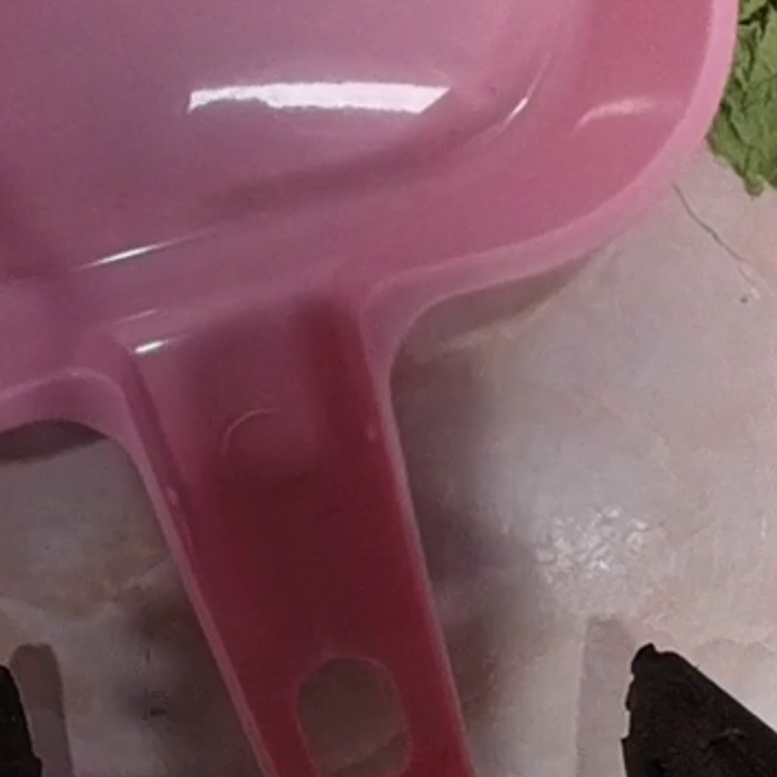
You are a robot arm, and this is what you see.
**Question:** If an outpainting tool extended the scene outward past the pink dustpan near (104,111), away from the green scrap near (775,133), which border would grow, right or left?
**Answer:** left

**Question:** In the camera's view, should the gripper head right or left to get from the pink dustpan near (104,111) to the green scrap near (775,133)?
**Answer:** right

